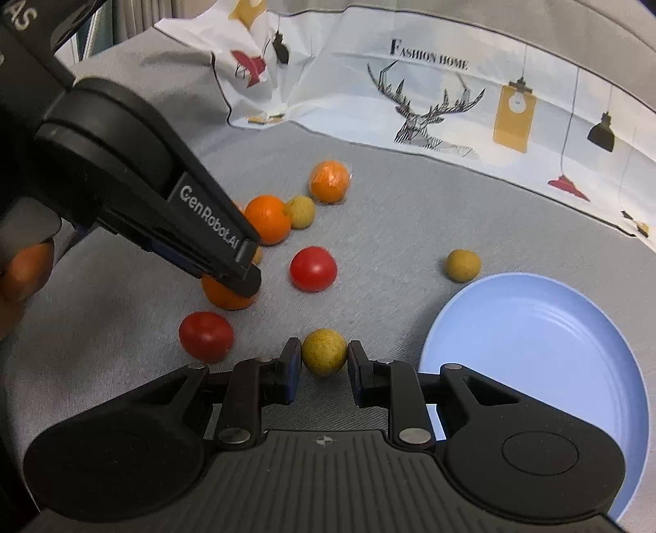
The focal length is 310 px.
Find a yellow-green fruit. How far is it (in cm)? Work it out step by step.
Pixel: (324, 347)
Opposite edges: (324, 329), (324, 376)
Size in the image = 376 - 329 = 47 px
Actual size ≈ 2.2 cm
Distance from the camera = focal length × actual size / size in the image = 310 × 2.2 / 47 = 14.5 cm
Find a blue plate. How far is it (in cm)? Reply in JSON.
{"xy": [529, 332], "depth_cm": 18.5}
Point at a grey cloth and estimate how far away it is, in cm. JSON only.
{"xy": [99, 332], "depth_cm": 18.0}
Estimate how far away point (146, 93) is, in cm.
24.2
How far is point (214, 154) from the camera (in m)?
0.341
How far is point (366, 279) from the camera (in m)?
0.227
